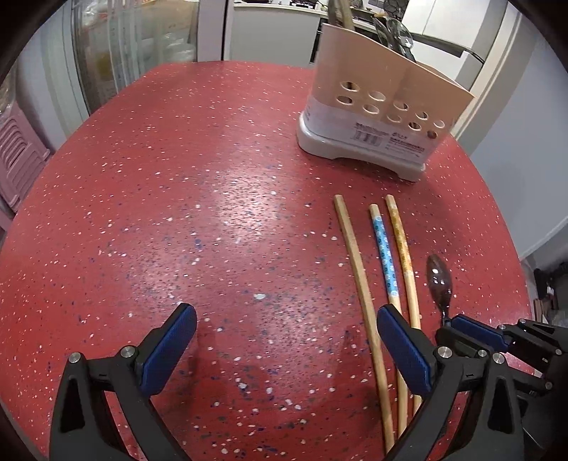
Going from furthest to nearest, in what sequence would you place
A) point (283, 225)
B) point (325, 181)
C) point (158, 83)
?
point (158, 83)
point (325, 181)
point (283, 225)

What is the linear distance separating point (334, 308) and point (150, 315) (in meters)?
0.120

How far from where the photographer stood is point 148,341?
2.79 inches

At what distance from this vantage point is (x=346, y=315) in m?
0.135

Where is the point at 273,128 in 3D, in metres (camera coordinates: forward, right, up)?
(0.227, -0.015, 0.130)

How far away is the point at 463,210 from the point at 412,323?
0.652ft

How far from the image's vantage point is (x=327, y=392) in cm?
10.9

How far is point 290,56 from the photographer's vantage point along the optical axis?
1352 millimetres

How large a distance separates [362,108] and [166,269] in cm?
20.3

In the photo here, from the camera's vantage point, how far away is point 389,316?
98mm

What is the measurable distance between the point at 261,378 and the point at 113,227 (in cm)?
15.9

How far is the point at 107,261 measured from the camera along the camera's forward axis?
0.124 meters

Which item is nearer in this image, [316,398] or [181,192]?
[316,398]

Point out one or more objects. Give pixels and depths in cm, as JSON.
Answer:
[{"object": "red table", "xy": [178, 195], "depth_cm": 16.2}, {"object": "spoon", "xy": [438, 278], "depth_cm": 15.9}, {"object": "chopsticks", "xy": [387, 262], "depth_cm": 15.2}, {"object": "holder", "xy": [383, 114], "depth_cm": 15.8}]

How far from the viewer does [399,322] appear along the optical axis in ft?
0.293

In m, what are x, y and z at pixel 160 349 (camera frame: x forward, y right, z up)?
(0.070, -0.051, -0.043)

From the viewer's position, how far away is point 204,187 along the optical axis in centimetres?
17.0

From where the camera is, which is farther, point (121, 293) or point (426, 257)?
point (426, 257)
